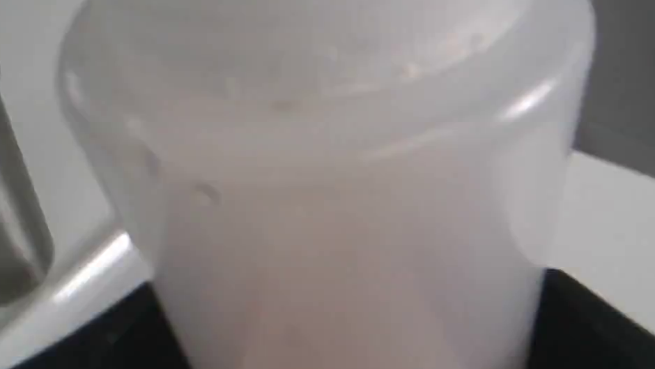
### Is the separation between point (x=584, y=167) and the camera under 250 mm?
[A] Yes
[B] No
B

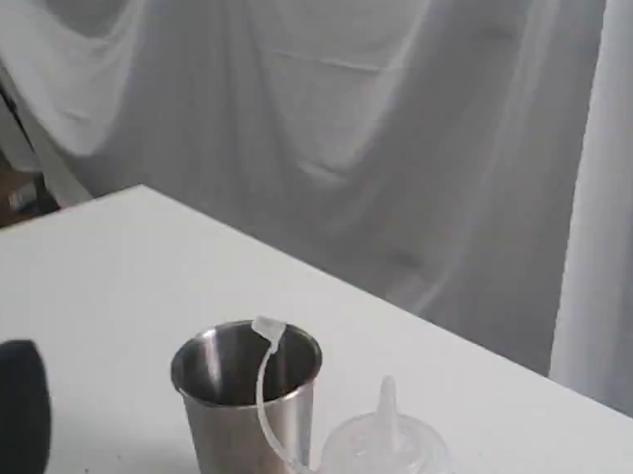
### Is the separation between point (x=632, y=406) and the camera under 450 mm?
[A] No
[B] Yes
A

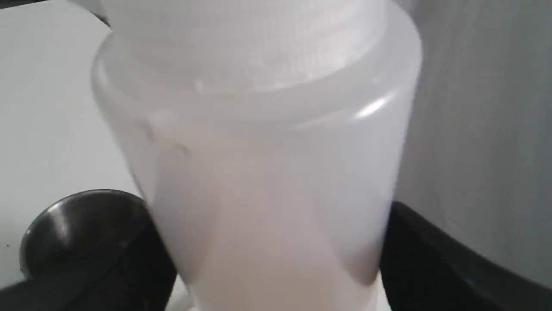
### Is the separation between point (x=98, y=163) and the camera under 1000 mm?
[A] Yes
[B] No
A

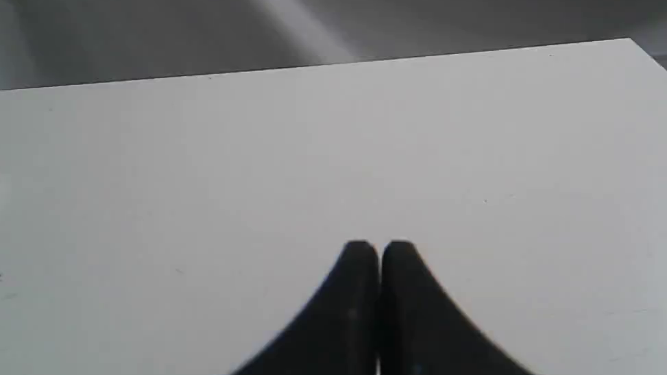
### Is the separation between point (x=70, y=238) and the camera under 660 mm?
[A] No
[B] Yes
B

